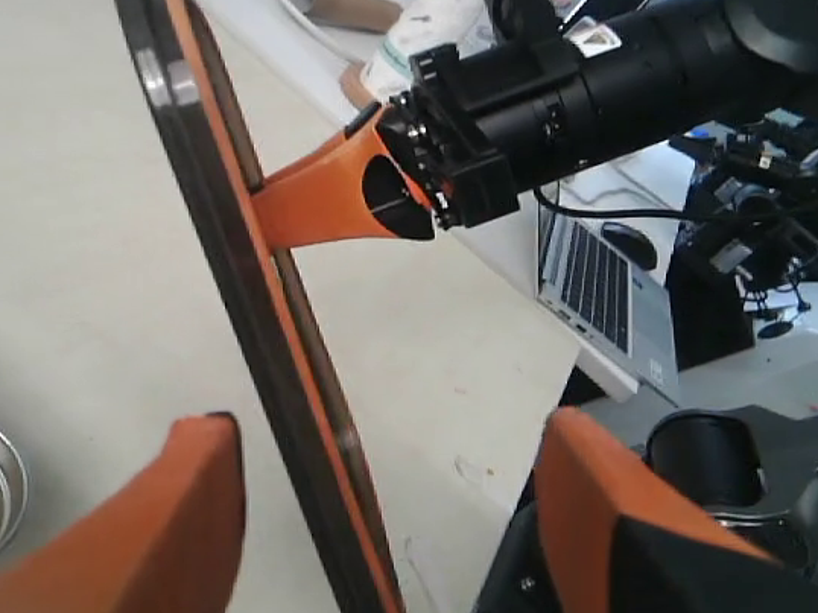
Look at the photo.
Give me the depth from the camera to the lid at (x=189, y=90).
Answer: 15.0 centimetres.
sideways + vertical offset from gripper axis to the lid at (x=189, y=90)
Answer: Left 4.1 centimetres; up 5.2 centimetres.
